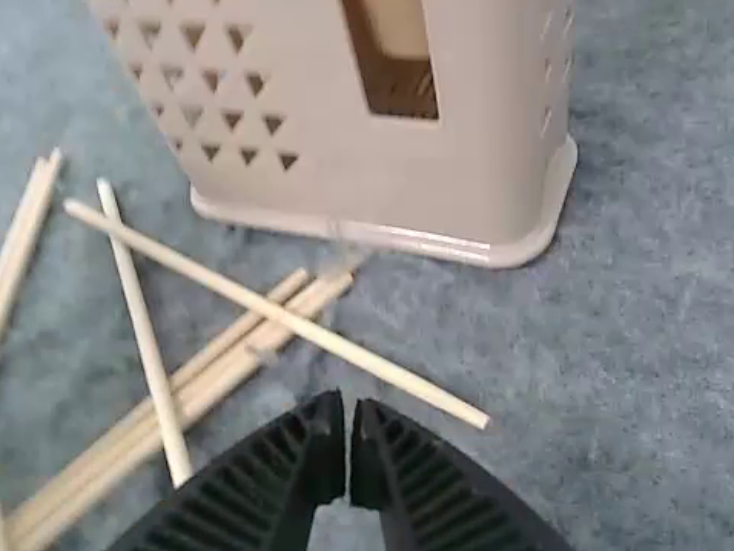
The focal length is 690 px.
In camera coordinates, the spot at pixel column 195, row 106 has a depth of 9.2 inches.
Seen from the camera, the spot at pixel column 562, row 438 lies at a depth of 7.7 inches.
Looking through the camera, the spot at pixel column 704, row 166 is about 9.5 inches away.
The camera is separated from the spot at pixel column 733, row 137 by 9.7 inches.
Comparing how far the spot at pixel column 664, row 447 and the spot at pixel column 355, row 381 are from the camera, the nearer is the spot at pixel column 664, row 447.
